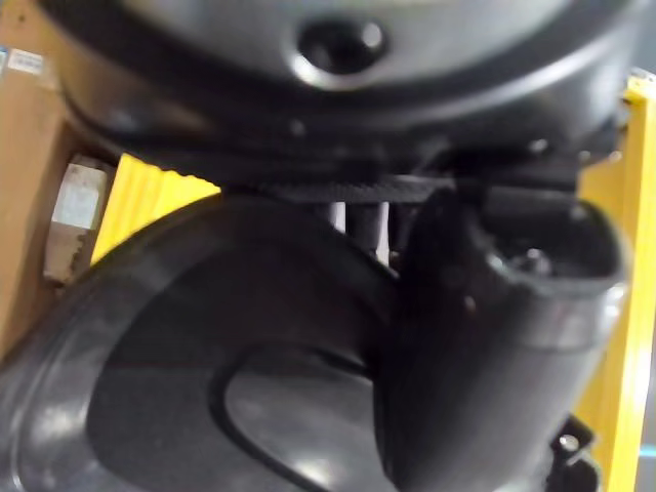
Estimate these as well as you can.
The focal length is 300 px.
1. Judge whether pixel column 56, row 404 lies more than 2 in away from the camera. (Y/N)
Y
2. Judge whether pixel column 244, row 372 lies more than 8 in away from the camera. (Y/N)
N
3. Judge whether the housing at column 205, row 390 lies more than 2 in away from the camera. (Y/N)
Y
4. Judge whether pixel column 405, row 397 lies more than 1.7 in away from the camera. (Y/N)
Y
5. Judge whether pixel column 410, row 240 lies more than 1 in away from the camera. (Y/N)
Y
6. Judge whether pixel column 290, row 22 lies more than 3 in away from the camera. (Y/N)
N
